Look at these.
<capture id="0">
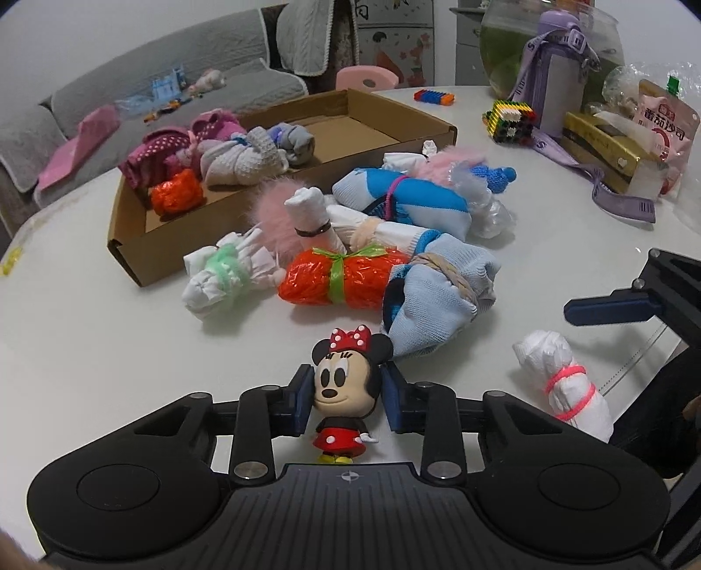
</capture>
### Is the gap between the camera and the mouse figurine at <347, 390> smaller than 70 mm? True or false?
False.

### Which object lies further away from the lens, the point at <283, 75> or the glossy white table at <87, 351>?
The point at <283, 75>, it's more distant.

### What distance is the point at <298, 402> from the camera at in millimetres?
It's about 106 mm away.

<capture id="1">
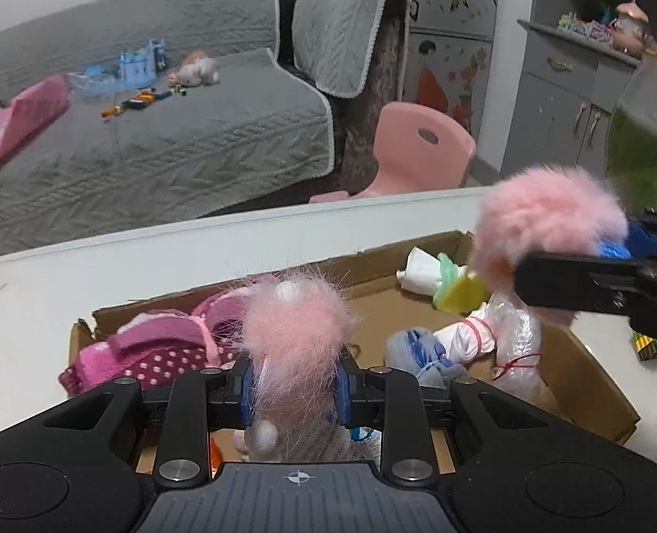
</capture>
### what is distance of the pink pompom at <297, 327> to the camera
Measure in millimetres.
137 mm, roughly.

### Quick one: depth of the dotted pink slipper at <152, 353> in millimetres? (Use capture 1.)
It's roughly 196 mm from the lens.

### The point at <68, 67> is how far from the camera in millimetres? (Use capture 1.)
That's 1093 mm.

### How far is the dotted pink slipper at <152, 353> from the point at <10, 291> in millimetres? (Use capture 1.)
About 270 mm.

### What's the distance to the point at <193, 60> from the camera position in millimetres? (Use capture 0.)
Its depth is about 1142 mm.

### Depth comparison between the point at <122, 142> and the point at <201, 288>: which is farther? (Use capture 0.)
That's the point at <122, 142>.

